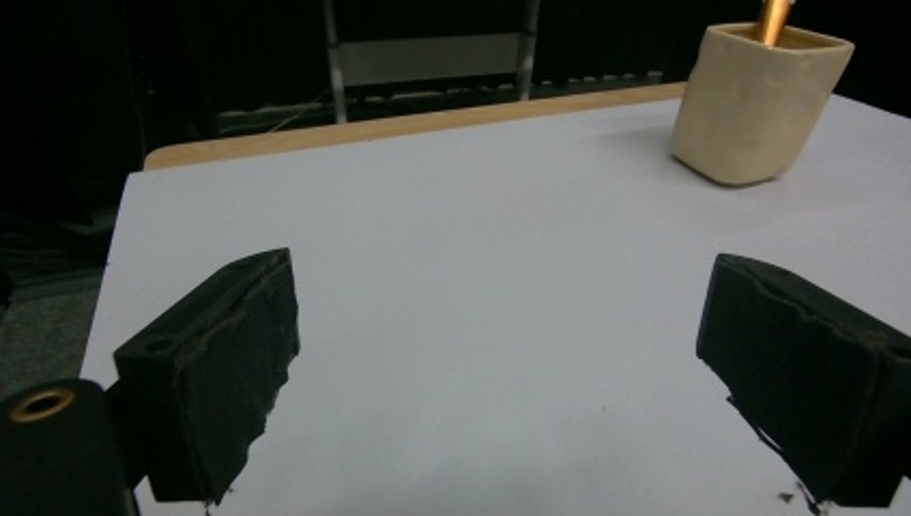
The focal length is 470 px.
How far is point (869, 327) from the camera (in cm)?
6.6
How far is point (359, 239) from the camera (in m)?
0.306
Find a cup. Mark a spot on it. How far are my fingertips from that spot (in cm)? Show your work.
Where the fingertips would meet: at (497, 285), depth ≈ 11.2 cm
Cup: at (759, 102), depth ≈ 34.0 cm
Ahead = object depth − fingertip depth = 34.0 − 11.2 = 22.8 cm
Right of the fingertips ≈ 21.5 cm
Down from the fingertips ≈ -12.1 cm
Straight-line distance = √(ahead² + right² + down²) = √(22.8² + 21.5² + (-12.1)²) = 33.6 cm
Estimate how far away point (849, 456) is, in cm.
6.4
